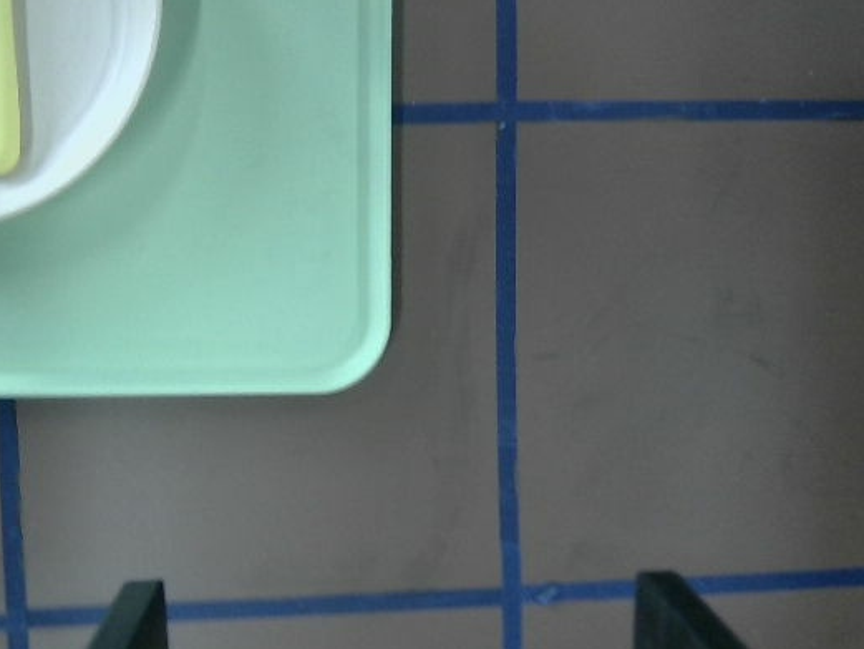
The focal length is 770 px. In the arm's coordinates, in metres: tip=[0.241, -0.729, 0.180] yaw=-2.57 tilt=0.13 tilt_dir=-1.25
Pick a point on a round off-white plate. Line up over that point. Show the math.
Round off-white plate: at (90, 7)
Where the gripper would land: (354, 444)
Gap right in the image ≈ -0.114 m
Gap up in the image ≈ 0.203 m
Image right, in the arm's axes = (cos(yaw), sin(yaw)) = (cos(-2.57), sin(-2.57)) = (-0.841, -0.541)
Image up, in the arm's axes = (-sin(yaw), cos(yaw)) = (0.541, -0.841)
Move = gap right · image right + gap up · image up = -0.114 · (-0.841, -0.541) + 0.203 · (0.541, -0.841) = (0.206, -0.109) m
Target = tip + move = (0.241, -0.729) + (0.206, -0.109) = (0.447, -0.838) m
Length of the move = √(0.206² + (-0.109)²) = 0.233 m
Lined up to begin with (within 0.02 m)? 0.233 ≥ 0.02, so no
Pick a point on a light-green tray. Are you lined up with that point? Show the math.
Light-green tray: at (214, 263)
Where the gripper would land: (354, 444)
Gap right in the image ≈ -0.063 m
Gap up in the image ≈ 0.088 m
Image right, in the arm's axes = (cos(yaw), sin(yaw)) = (cos(-2.57), sin(-2.57)) = (-0.841, -0.541)
Image up, in the arm's axes = (-sin(yaw), cos(yaw)) = (0.541, -0.841)
Move = gap right · image right + gap up · image up = -0.063 · (-0.841, -0.541) + 0.088 · (0.541, -0.841) = (0.101, -0.040) m
Target = tip + move = (0.241, -0.729) + (0.101, -0.040) = (0.342, -0.769) m
Length of the move = √(0.101² + (-0.040)²) = 0.109 m
Lined up (within 0.02 m)? 0.109 ≥ 0.02, so no
